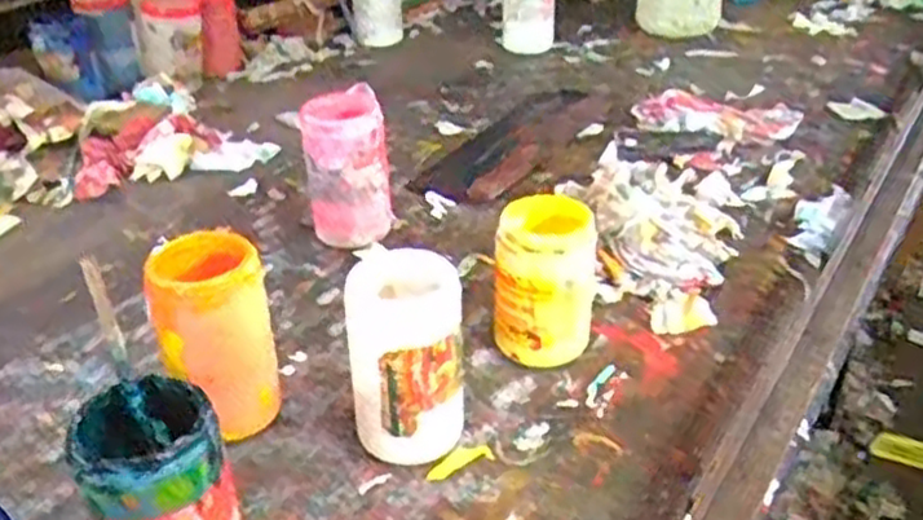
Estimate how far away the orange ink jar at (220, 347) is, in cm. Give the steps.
Endpoints: (198, 229), (228, 441)
Real size ≈ 18.8 cm
Size in pixels = √((228 − 198)² + (441 − 229)²) = 214 px
Focal length ≈ 900 px
Distance = focal length × real size / size in pixels = 900 × 18.8 / 214 = 79.1 cm
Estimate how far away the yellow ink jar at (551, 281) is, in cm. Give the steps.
Endpoints: (545, 193), (545, 368)
Real size ≈ 16.8 cm
Size in pixels = 368 − 193 = 175 px
Distance = focal length × real size / size in pixels = 900 × 16.8 / 175 = 86.4 cm
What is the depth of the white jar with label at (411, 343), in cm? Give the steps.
Endpoints: (401, 247), (407, 465)
Real size ≈ 18.6 cm
Size in pixels = √((407 − 401)² + (465 − 247)²) = 218 px
Distance = focal length × real size / size in pixels = 900 × 18.6 / 218 = 76.8 cm
